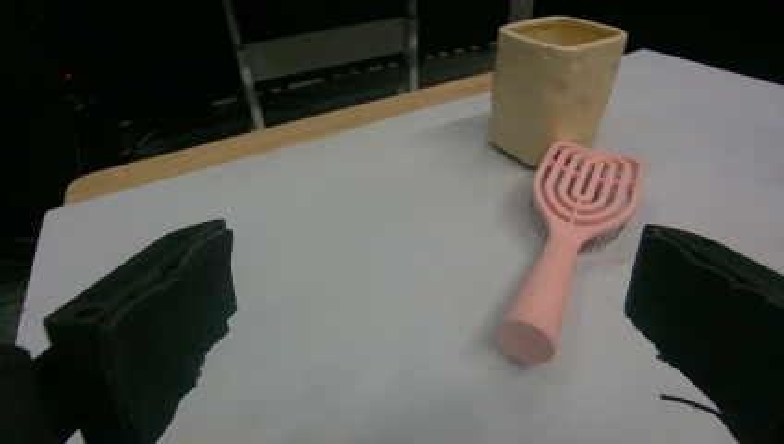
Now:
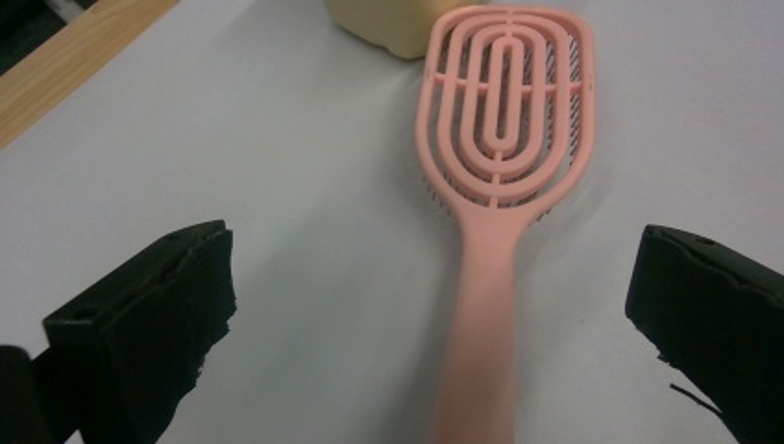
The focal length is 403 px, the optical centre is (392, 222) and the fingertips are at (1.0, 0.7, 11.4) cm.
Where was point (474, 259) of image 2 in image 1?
[554, 241]
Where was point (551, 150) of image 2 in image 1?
[610, 205]
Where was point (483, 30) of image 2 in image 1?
[580, 154]
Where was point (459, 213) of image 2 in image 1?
[550, 223]
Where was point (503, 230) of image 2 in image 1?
[574, 234]
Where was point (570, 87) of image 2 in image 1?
[627, 182]
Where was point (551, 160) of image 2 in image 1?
[610, 208]
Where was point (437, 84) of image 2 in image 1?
[550, 164]
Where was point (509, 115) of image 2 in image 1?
[589, 187]
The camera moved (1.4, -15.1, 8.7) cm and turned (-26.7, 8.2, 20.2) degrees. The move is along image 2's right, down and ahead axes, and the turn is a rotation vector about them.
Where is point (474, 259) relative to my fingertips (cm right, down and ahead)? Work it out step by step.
In image 1: (554, 241)
Lens distortion: small
With the camera's turn undone = (554, 241) rotated by (26.7, -8.2, -20.2) degrees = (467, -4)
Shift in y = -4 − 259 = -263 px
Pixels from centre = -4 − 222 = -226 px
Depth = (focal length × move down − pixels from centre × move ahead) ÷ shift = (403 × (-15.1) − (-226) × 8.7) ÷ (-263) = (-6085.3 − (-1966.2)) ÷ (-263) = -4119.1 ÷ (-263) = 15.7 cm
Right of the camera = (x − centre x) × depth ÷ focal length = (474 − 392) × 15.7 ÷ 403 = 3.2 cm
Down from the camera = (y − centre y) × depth ÷ focal length = (259 − 222) × 15.7 ÷ 403 = 1.4 cm
Offset = (right, down, depth) − fingertips = (3.2, 1.4, 15.7) − (1.0, 0.7, 11.4) = (2.2, 0.7, 4.3) cm
If I closed now, would that point be between the fingertips? no
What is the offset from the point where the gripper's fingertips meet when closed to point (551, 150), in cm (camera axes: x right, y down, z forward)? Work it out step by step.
In image 1: (610, 205)
Lens distortion: small
With the camera's turn undone = (610, 205) rotated by (26.7, -8.2, -20.2) degrees = (516, -69)
Shift in y = -69 − 150 = -219 px
Pixels from centre = -69 − 222 = -291 px
Depth = (focal length × move down − pixels from centre × move ahead) ÷ shift = (403 × (-15.1) − (-291) × 8.7) ÷ (-219) = (-6085.3 − (-2531.7)) ÷ (-219) = -3553.6 ÷ (-219) = 16.2 cm
Right of the camera = (x − centre x) × depth ÷ focal length = (551 − 392) × 16.2 ÷ 403 = 6.4 cm
Down from the camera = (y − centre y) × depth ÷ focal length = (150 − 222) × 16.2 ÷ 403 = -2.9 cm
Offset = (right, down, depth) − fingertips = (6.4, -2.9, 16.2) − (1.0, 0.7, 11.4) = (5.4, -3.6, 4.8) cm
If I closed now, would that point be between the fingertips? no
